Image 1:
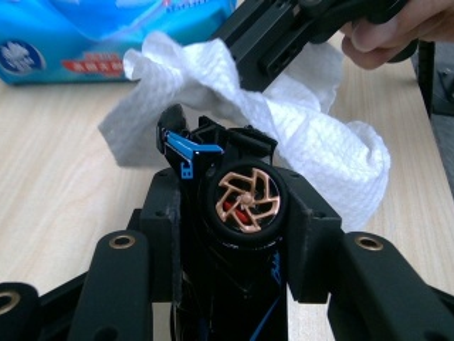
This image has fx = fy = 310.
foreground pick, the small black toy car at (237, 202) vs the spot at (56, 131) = small black toy car at (237, 202)
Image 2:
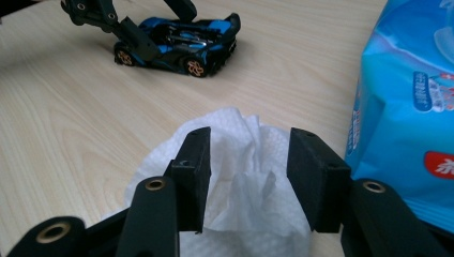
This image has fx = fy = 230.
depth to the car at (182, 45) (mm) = 221
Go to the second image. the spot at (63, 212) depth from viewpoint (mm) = 153
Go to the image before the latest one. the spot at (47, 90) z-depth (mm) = 244
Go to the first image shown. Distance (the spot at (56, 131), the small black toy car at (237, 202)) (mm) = 198
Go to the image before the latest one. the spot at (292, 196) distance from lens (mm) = 83
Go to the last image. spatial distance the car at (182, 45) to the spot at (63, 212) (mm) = 165
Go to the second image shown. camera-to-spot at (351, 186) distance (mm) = 68
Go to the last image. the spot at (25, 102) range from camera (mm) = 242
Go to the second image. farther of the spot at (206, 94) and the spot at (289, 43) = spot at (289, 43)
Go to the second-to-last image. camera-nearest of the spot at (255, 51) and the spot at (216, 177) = spot at (216, 177)
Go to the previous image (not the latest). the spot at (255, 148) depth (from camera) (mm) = 87
